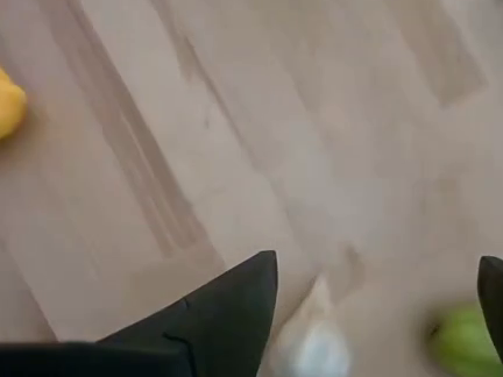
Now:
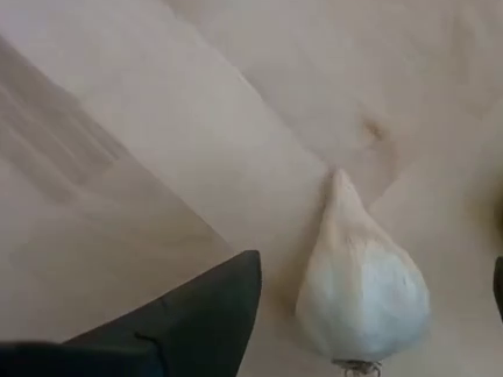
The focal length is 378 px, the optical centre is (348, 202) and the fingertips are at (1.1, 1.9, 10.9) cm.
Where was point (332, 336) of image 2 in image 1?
[285, 371]
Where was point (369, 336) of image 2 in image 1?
[301, 376]
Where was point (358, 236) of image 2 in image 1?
[316, 315]
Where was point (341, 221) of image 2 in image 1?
[312, 305]
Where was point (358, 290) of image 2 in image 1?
[302, 345]
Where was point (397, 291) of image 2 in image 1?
[325, 353]
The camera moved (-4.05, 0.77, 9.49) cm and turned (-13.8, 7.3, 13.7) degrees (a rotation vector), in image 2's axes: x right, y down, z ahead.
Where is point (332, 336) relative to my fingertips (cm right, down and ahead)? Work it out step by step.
Same point in image 1: (285, 371)
Lens distortion: small
Without the rotation = (285, 371) rotated by (13.8, -7.3, -13.7) degrees = (271, 289)
Shift in x = 271 − 332 = -61 px
Pixels from centre = 271 − 348 = -77 px
Depth = (focal length × move right − pixels from centre × move ahead) ÷ shift = (378 × (-4.05) − (-77) × 9.49) ÷ (-61) = (-1530.9 − (-730.73)) ÷ (-61) = -800.17 ÷ (-61) = 13.1 cm
Right of the camera = (x − centre x) × depth ÷ focal length = (332 − 348) × 13.1 ÷ 378 = -0.6 cm
Down from the camera = (y − centre y) × depth ÷ focal length = (336 − 202) × 13.1 ÷ 378 = 4.6 cm
From the fingertips = (right, down, depth) − fingertips = (-0.6, 4.6, 13.1) − (1.1, 1.9, 10.9) = (-1.7, 2.7, 2.2) cm
Between the fingers? no
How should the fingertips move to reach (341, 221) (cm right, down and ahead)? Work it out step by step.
Same point in image 1: (312, 305)
Lens distortion: small
Without the rotation = (312, 305) rotated by (13.8, -7.3, -13.7) degrees = (279, 224)
Shift in x = 279 − 341 = -62 px
Pixels from centre = 279 − 348 = -69 px
Depth = (focal length × move right − pixels from centre × move ahead) ÷ shift = (378 × (-4.05) − (-69) × 9.49) ÷ (-62) = (-1530.9 − (-654.81)) ÷ (-62) = -876.09 ÷ (-62) = 14.1 cm
Right of the camera = (x − centre x) × depth ÷ focal length = (341 − 348) × 14.1 ÷ 378 = -0.3 cm
Down from the camera = (y − centre y) × depth ÷ focal length = (221 − 202) × 14.1 ÷ 378 = 0.7 cm
From the fingertips = (right, down, depth) − fingertips = (-0.3, 0.7, 14.1) − (1.1, 1.9, 10.9) = (-1.4, -1.2, 3.2) cm
Between the fingers? no
